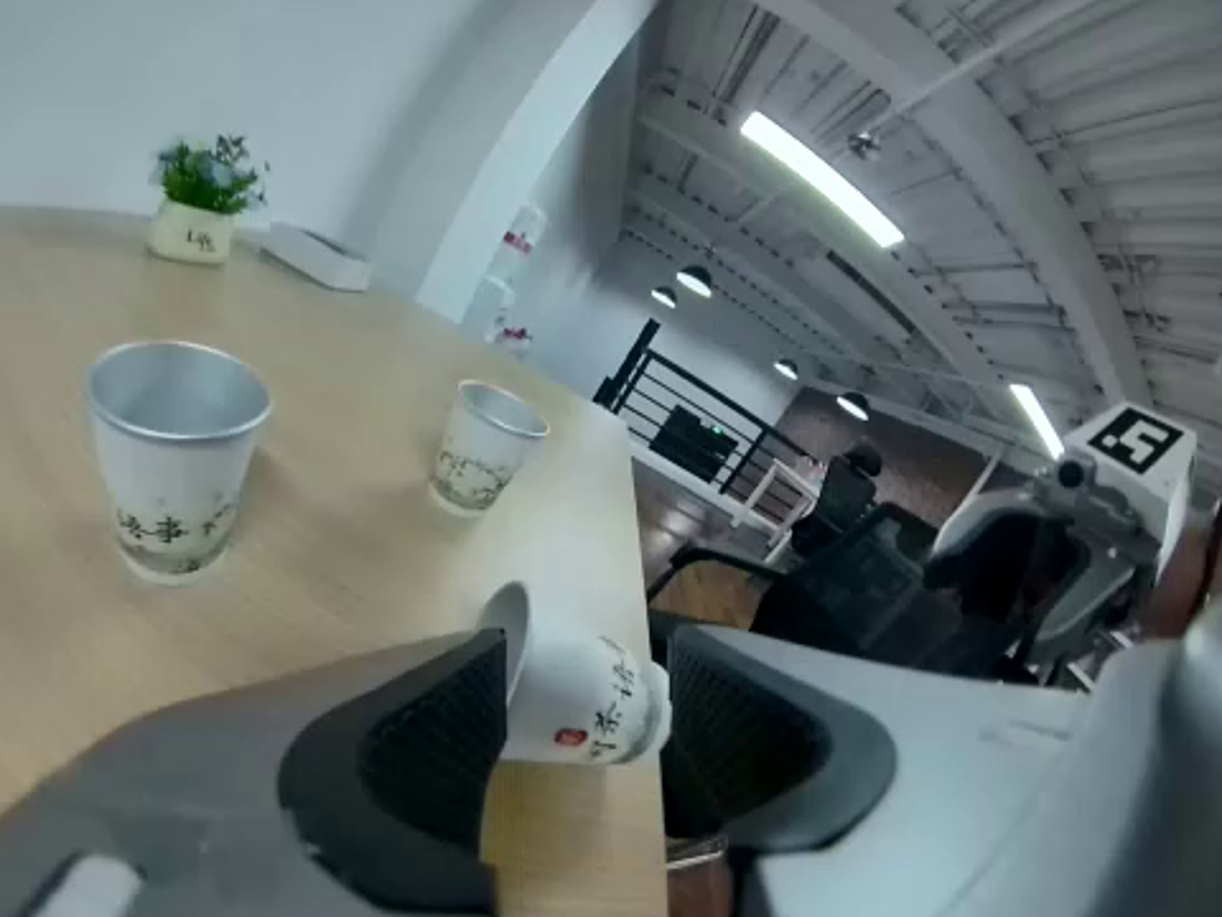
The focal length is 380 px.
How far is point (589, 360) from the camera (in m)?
5.040
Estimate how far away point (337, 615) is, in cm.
15.7
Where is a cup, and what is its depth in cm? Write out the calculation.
Position in the image: (495, 426)
Edge pixels: (443, 439), (520, 464)
Apparent span = √((520 − 443)² + (464 − 439)²) = 81 px
Physical span ≈ 5.9 cm
Distance from the camera = focal length × physical span ÷ apparent span = 380 × 5.9 ÷ 81 = 27.7 cm
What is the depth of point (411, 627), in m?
0.175
